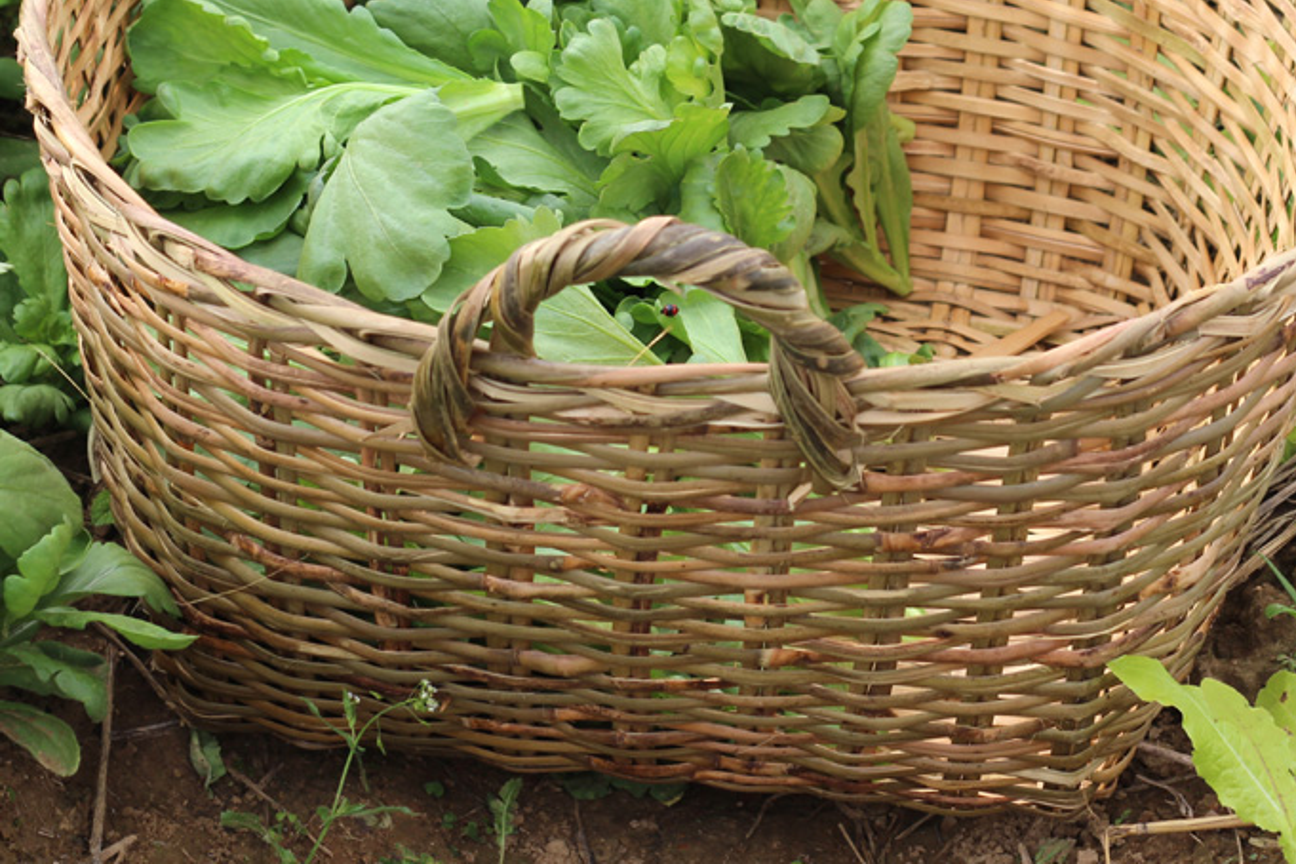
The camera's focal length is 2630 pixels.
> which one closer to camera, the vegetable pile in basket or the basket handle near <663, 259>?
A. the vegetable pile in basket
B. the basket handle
B.
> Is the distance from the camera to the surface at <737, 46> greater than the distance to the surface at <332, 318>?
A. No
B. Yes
B.
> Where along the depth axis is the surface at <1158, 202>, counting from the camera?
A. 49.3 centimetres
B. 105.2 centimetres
B.
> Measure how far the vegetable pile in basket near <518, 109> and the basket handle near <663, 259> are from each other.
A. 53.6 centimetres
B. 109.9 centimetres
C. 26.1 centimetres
C.
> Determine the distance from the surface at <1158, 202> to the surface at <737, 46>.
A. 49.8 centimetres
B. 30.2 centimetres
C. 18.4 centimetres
C.
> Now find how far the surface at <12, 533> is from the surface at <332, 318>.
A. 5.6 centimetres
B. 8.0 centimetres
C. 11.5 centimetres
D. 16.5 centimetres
D.
